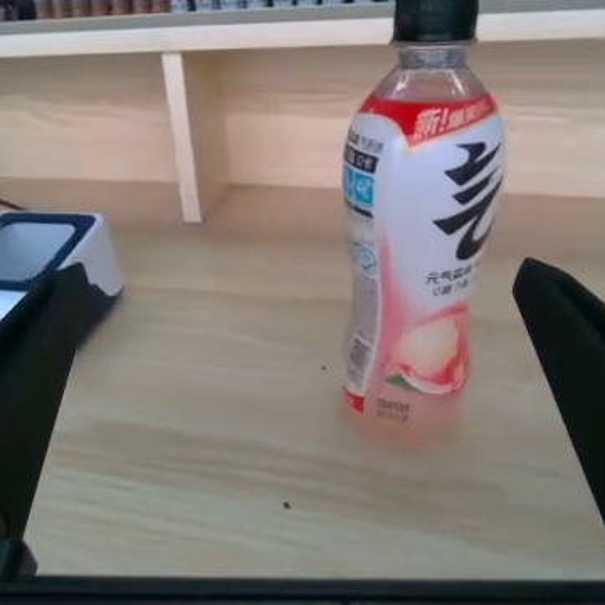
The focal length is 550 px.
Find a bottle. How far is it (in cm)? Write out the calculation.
Position in the image: (422, 157)
Endpoints: (350, 222), (491, 222)
Apparent size = 491 - 350 = 141 px
Physical size ~ 5.8 cm
Distance = focal length * physical size / apparent size = 550 * 5.8 / 141 = 22.6 cm
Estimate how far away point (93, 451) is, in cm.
31.2
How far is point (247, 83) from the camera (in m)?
0.554
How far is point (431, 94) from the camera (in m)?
0.204
